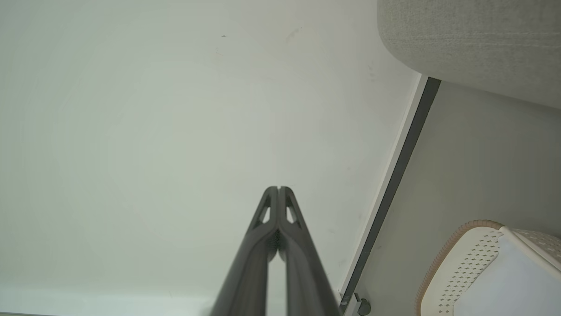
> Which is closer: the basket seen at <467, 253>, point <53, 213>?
The basket seen at <467, 253>.
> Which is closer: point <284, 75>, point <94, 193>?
Point <284, 75>.
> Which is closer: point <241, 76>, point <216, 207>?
Point <241, 76>.
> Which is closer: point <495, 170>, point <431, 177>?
Point <495, 170>.
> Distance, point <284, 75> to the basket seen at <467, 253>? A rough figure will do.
56 cm.
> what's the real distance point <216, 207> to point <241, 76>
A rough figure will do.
44 cm.
